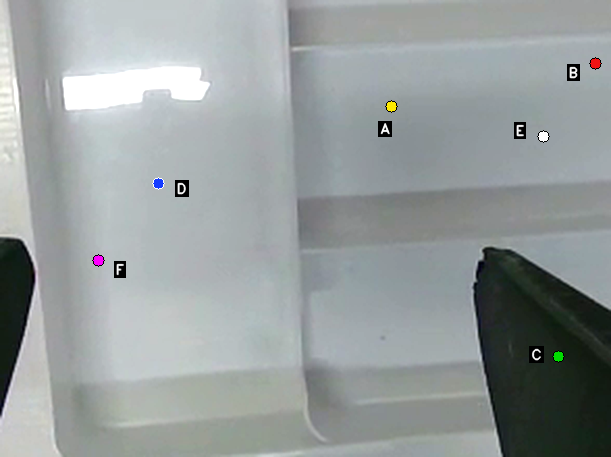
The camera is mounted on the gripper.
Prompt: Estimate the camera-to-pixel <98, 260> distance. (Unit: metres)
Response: Around 0.354 m.

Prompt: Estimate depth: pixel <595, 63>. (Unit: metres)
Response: Around 0.354 m.

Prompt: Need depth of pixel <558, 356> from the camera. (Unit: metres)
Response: Around 0.107 m.

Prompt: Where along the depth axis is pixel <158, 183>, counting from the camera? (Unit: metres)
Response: Around 0.350 m.

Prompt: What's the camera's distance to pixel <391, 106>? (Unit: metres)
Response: Around 0.350 m.

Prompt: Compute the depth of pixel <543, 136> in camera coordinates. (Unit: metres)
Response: Around 0.358 m.

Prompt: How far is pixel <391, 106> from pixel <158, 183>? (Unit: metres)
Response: Around 0.105 m.

